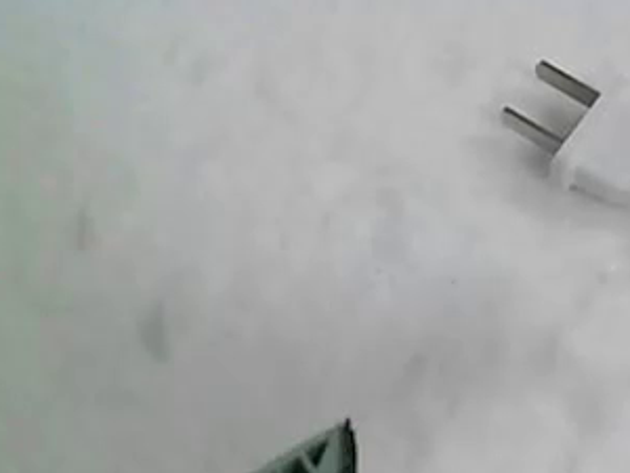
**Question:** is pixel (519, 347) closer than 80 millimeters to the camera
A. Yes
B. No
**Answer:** B

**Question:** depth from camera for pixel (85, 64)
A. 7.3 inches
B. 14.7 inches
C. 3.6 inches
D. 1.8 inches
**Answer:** A

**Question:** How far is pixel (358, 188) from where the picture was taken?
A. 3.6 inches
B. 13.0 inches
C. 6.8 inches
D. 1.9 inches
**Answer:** C

